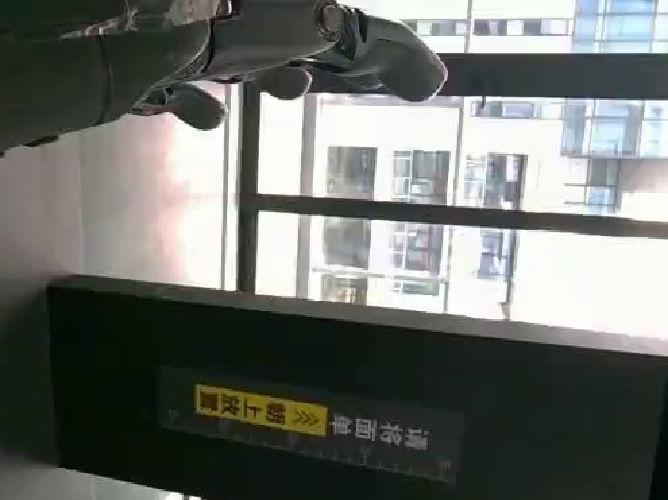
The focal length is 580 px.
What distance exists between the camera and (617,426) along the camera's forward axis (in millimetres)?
359

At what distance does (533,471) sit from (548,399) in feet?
0.15

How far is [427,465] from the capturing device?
38.5 cm

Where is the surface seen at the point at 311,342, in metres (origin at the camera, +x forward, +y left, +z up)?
(0.389, 0.016, -0.062)

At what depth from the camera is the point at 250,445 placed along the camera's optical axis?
16.15 inches

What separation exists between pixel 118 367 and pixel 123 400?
26 mm

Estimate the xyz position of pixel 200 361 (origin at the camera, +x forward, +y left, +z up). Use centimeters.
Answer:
(40.8, 9.6, -8.0)

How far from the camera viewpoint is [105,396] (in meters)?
0.43

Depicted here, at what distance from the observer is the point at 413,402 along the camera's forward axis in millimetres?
382

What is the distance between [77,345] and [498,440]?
0.31 m

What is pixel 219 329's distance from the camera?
401 mm

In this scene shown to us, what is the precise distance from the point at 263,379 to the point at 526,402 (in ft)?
0.56

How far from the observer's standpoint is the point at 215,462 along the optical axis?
0.42 m

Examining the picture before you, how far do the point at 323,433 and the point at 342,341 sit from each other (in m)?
0.07

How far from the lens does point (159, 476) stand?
0.43m

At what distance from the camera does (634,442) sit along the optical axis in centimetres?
35.8

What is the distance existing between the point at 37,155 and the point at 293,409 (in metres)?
0.26

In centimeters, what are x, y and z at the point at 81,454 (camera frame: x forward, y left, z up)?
(44.5, 20.0, -16.3)
